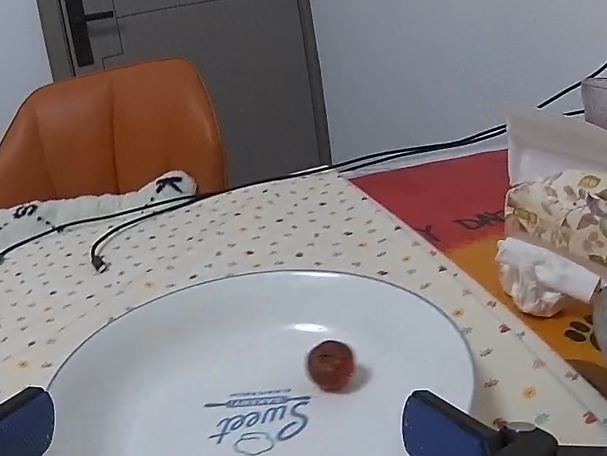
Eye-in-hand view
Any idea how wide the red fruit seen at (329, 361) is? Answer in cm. About 2.5 centimeters.
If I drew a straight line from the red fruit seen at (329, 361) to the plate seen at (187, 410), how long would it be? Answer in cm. About 8.0 centimeters.
